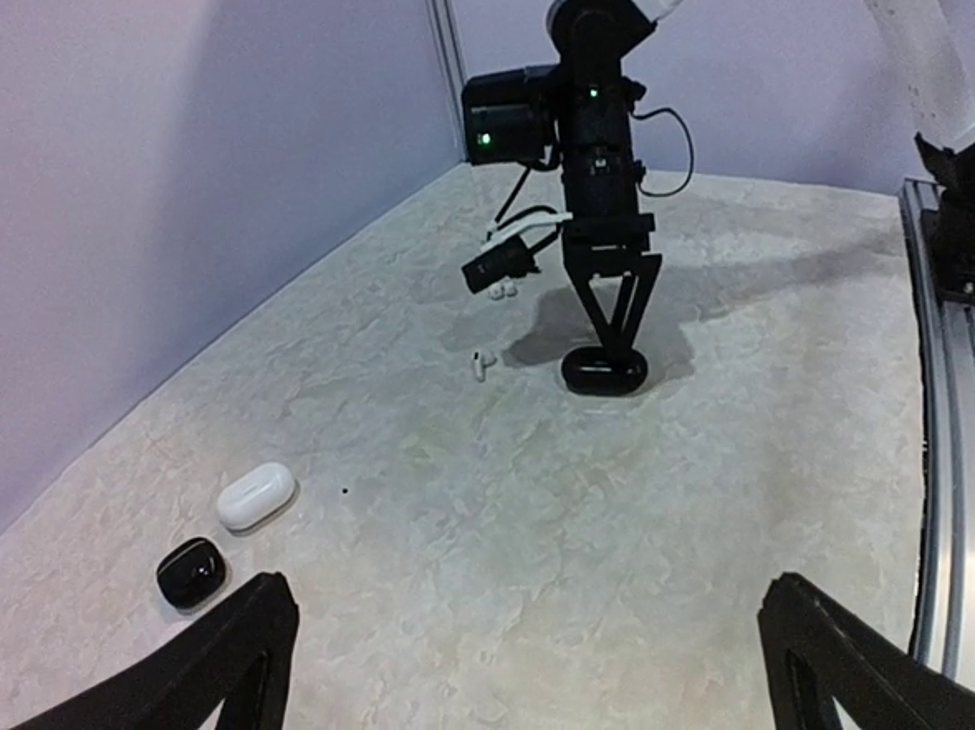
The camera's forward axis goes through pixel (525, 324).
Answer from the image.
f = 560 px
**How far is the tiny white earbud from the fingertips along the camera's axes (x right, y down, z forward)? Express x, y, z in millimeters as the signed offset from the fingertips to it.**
[-38, -19, 385]

